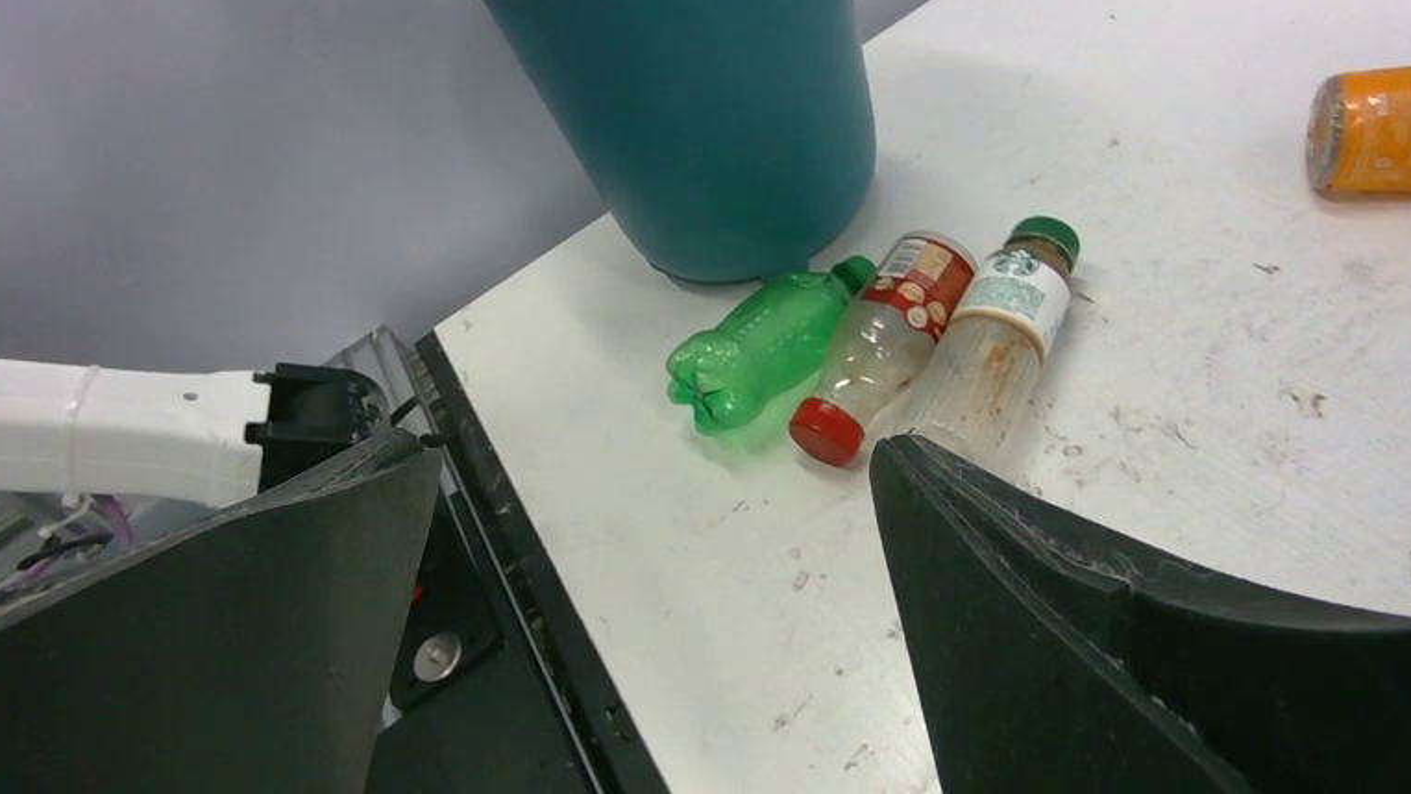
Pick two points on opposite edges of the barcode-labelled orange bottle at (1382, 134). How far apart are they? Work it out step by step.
Real size ≈ 6.2 cm
Edge pixels: (1382, 71), (1382, 191)
Size in the image = 191 - 71 = 120 px
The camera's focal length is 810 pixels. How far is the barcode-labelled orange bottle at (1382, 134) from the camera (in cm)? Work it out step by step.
Distance from the camera = focal length * real size / size in the image = 810 * 6.2 / 120 = 41.9 cm
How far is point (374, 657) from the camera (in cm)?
11.9
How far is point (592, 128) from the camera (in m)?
0.50
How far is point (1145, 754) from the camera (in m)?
0.07
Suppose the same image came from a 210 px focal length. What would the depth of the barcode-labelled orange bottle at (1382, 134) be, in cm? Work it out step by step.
Distance from the camera = focal length * real size / size in the image = 210 * 6.2 / 120 = 10.8 cm
